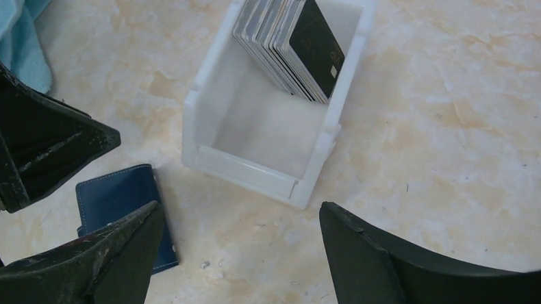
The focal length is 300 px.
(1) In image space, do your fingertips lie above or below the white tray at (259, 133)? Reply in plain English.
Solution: The fingertips appear below the white tray at (259, 133) in the camera image.
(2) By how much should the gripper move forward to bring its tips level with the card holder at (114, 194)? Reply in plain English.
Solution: Only counting the approach direction, the card holder at (114, 194) is forward of the fingertip plane by 8.2 centimeters.
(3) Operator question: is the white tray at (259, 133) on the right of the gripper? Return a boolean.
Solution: true
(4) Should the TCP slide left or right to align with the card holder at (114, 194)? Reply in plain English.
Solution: With respect to the fingers, the card holder at (114, 194) is located on the left.
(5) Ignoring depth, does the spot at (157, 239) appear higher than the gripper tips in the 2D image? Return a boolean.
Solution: False.
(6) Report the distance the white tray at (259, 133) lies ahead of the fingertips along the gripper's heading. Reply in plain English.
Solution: The approach depth from the fingertips to the white tray at (259, 133) is about 14.5 centimeters.
